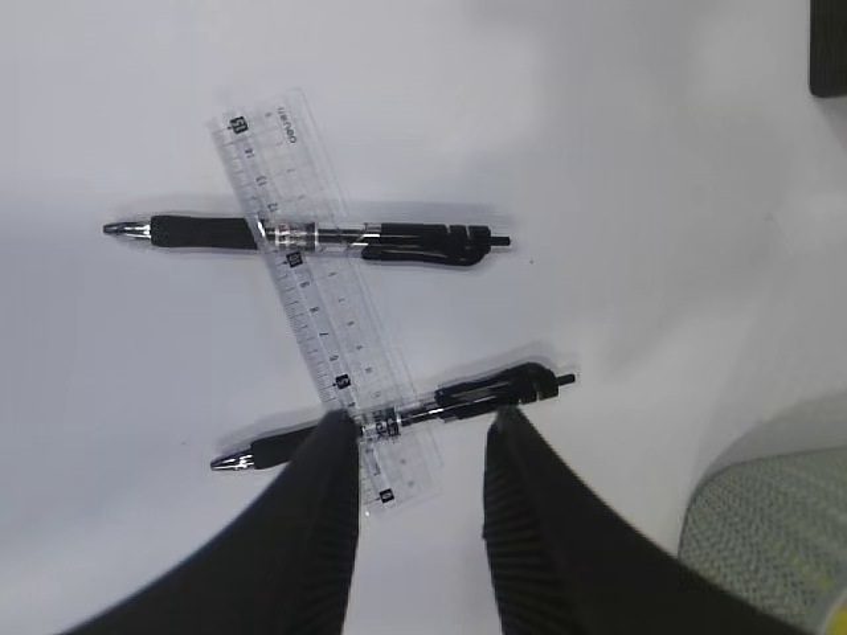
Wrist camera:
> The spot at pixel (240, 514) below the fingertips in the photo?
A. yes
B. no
A.
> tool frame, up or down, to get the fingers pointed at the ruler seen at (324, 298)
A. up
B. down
B.
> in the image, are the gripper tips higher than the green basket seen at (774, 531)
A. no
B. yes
B.
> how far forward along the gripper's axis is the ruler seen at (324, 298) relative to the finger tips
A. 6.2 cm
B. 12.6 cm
B.
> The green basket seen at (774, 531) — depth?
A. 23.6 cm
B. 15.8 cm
A.
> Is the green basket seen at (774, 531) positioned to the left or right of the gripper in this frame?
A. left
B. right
B.
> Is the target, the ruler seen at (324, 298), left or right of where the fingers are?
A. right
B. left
B.
